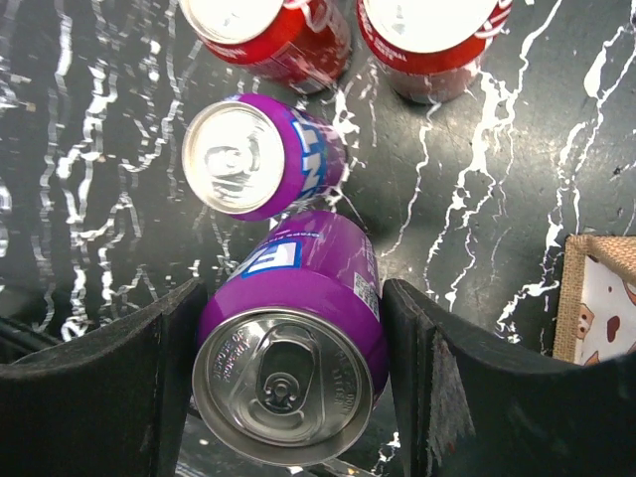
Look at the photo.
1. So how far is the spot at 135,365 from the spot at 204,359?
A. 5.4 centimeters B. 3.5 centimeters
B
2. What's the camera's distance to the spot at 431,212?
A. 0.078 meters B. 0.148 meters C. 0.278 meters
C
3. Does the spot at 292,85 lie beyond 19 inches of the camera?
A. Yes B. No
B
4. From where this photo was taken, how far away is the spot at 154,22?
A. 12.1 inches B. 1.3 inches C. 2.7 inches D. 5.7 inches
A
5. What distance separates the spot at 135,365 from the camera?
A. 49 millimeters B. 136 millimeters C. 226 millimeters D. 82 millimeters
D
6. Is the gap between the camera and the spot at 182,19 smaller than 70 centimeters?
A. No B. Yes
B
